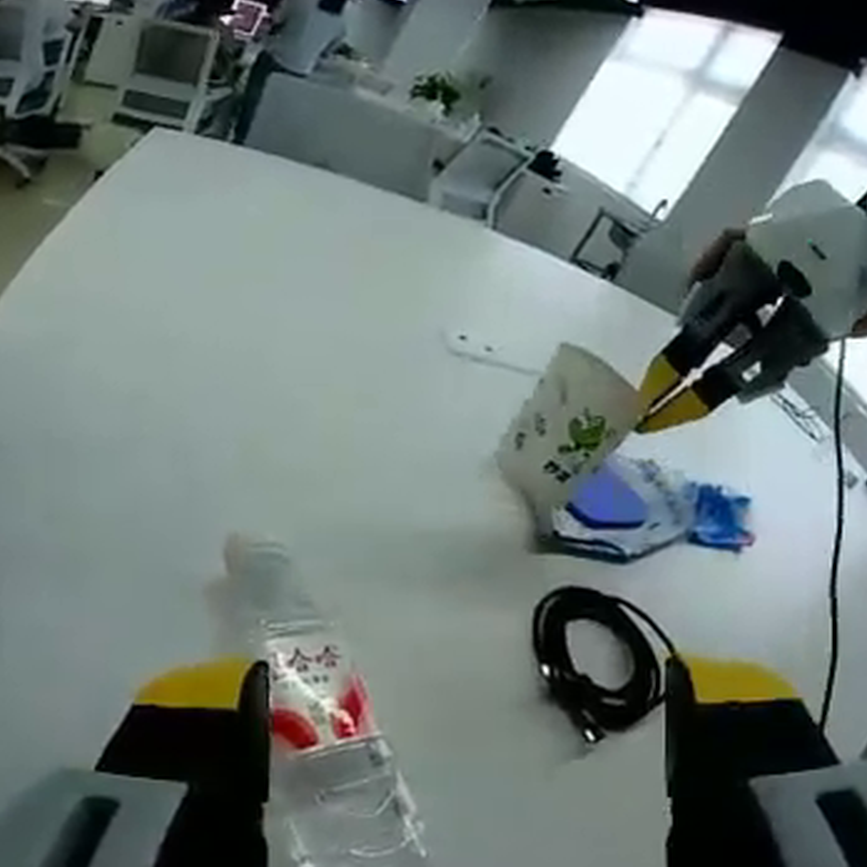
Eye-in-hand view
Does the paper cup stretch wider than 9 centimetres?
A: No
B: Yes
A
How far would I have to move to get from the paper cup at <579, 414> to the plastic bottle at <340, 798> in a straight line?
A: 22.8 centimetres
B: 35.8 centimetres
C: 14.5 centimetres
A
